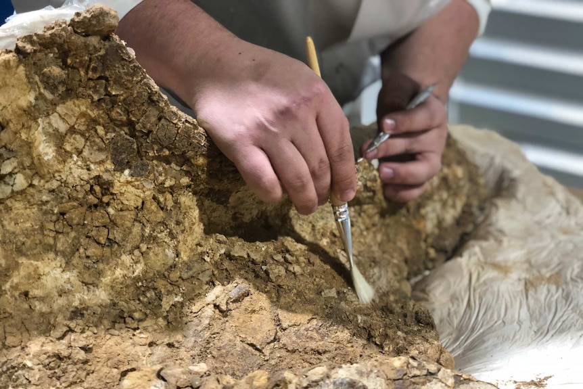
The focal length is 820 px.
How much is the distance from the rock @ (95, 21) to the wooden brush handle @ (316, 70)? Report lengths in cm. approx 18 cm
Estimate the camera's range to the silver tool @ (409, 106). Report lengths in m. 0.77 m.
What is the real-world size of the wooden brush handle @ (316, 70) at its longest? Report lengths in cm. I'd say 13 cm.
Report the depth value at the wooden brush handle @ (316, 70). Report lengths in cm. It's about 64 cm away.
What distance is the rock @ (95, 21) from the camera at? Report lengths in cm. That's 56 cm.
